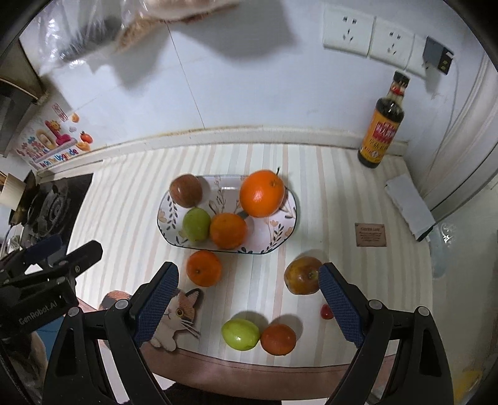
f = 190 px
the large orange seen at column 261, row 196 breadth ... 3.2 in
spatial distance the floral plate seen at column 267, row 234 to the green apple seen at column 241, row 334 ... 7.0 in
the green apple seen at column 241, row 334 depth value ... 9.6 in
